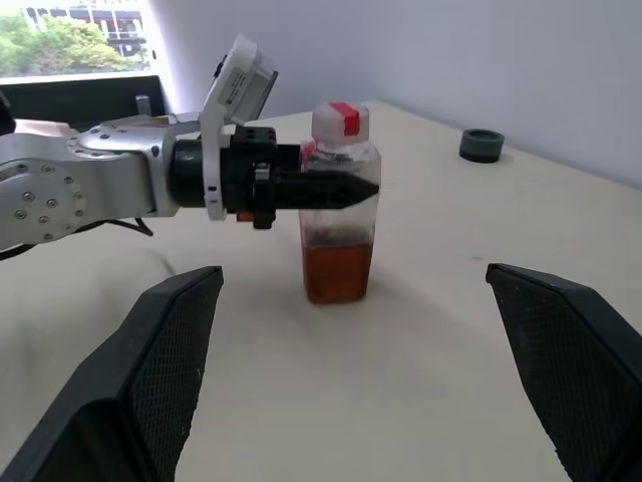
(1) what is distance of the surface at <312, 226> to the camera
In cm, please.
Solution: 29.7 centimeters
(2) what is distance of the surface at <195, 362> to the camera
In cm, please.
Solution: 8.1 centimeters
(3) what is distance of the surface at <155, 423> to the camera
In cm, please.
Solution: 6.4 centimeters
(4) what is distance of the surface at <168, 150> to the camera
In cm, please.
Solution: 26.5 centimeters
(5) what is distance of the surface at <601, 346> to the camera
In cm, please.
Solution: 6.4 centimeters
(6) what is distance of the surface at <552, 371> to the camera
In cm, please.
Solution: 7.6 centimeters
